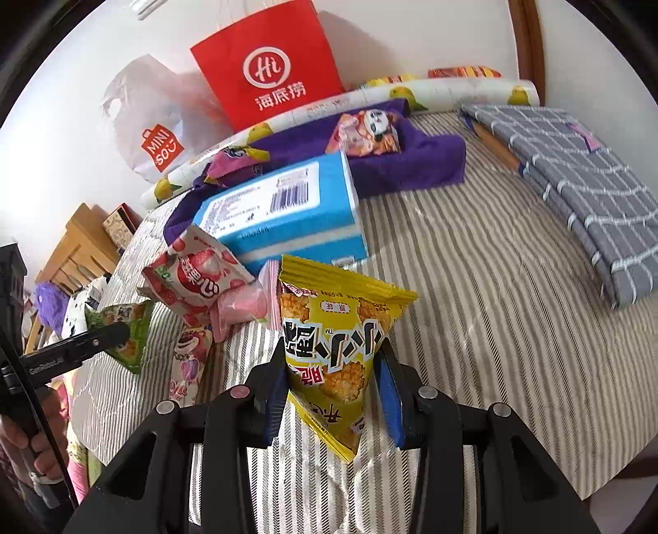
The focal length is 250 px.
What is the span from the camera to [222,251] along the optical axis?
0.177 m

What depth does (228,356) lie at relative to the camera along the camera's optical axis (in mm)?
182

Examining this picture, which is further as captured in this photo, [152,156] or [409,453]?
[152,156]

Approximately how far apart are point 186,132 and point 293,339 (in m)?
0.499

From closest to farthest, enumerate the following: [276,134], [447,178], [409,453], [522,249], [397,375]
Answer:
[397,375] → [409,453] → [522,249] → [447,178] → [276,134]

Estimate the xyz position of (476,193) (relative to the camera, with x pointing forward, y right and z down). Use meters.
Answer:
(0.210, 0.139, -0.084)

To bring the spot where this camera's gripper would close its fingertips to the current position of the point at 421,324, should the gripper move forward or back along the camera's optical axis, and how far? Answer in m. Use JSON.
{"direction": "forward", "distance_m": 0.026}

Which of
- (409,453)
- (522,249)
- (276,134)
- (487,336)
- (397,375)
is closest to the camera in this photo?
(397,375)

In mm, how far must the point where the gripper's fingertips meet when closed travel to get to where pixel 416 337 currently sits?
55

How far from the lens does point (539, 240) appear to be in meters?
0.160

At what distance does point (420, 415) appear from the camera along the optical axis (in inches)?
2.68

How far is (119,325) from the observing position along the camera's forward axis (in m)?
0.157

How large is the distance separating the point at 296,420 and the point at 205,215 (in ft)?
0.616

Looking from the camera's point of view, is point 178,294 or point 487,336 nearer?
point 487,336

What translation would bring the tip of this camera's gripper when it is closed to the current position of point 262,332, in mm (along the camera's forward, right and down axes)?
(57, -57, 5)

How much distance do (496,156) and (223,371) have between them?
0.368 meters

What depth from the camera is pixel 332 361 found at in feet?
0.296

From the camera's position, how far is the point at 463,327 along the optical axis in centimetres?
14.5

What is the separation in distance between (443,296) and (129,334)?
0.256m

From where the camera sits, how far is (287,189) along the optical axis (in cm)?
18.4

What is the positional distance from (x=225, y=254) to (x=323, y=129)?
0.296 metres

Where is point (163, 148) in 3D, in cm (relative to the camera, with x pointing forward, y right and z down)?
(38.7, -35.7, -27.3)

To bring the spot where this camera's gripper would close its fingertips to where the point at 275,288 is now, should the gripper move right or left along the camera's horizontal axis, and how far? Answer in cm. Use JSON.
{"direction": "left", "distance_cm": 4.3}

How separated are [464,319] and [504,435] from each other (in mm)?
105

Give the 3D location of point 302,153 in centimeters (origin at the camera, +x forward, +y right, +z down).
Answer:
(35.8, -5.0, -19.7)

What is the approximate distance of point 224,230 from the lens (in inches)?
7.11

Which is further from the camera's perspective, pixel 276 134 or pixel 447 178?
pixel 276 134
